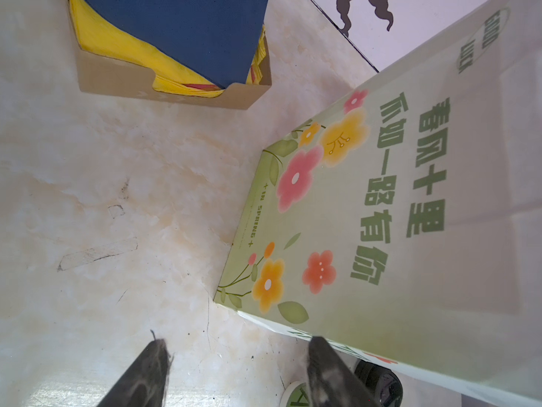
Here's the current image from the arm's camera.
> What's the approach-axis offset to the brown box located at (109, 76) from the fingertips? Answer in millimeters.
203
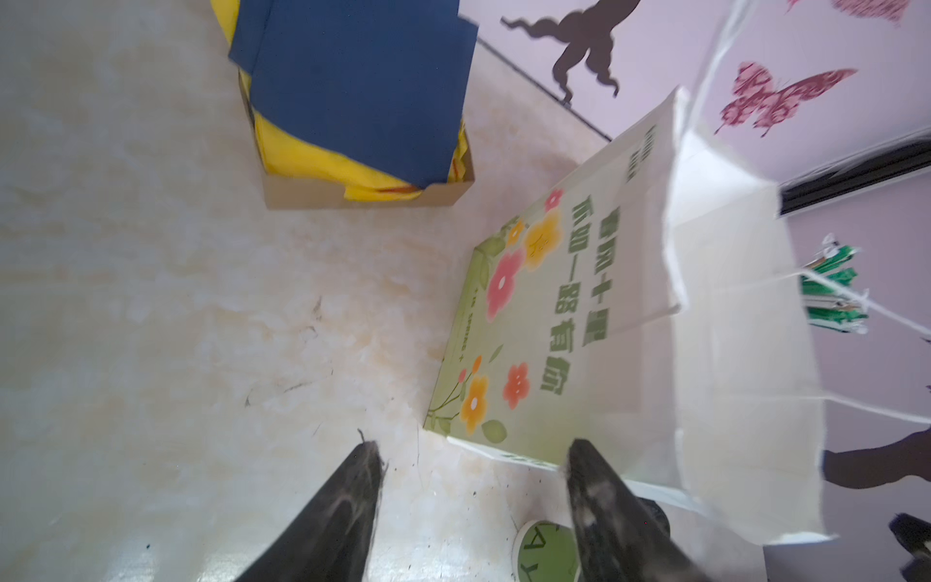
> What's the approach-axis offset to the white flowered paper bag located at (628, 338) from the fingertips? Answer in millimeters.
62
